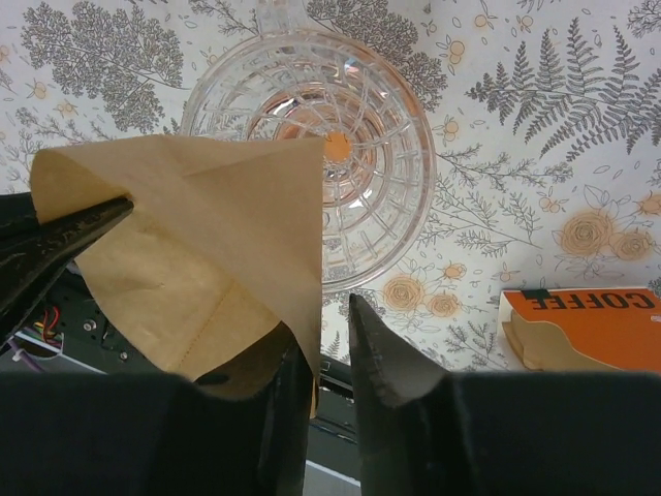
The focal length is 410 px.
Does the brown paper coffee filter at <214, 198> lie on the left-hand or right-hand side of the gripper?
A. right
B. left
B. left

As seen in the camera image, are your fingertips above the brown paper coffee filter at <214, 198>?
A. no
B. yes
A. no

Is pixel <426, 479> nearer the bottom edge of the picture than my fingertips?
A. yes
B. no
A. yes

